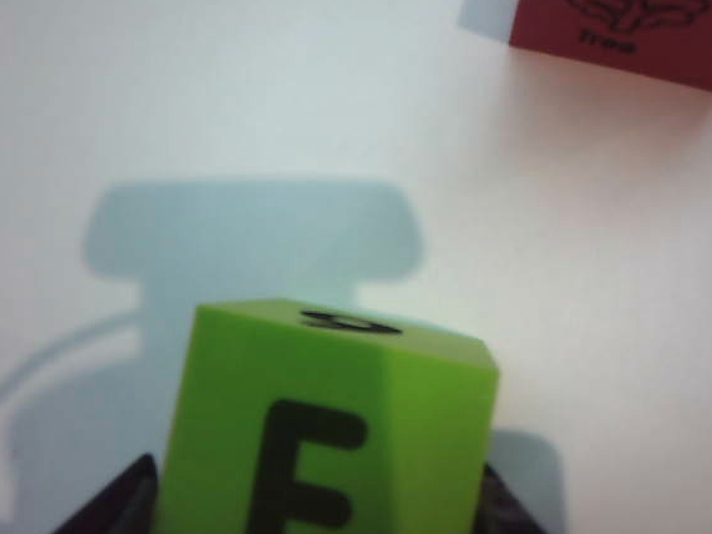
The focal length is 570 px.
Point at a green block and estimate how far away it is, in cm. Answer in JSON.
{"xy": [330, 429], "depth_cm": 8.8}
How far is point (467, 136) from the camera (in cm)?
13.9
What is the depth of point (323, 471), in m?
0.088
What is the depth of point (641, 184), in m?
0.132
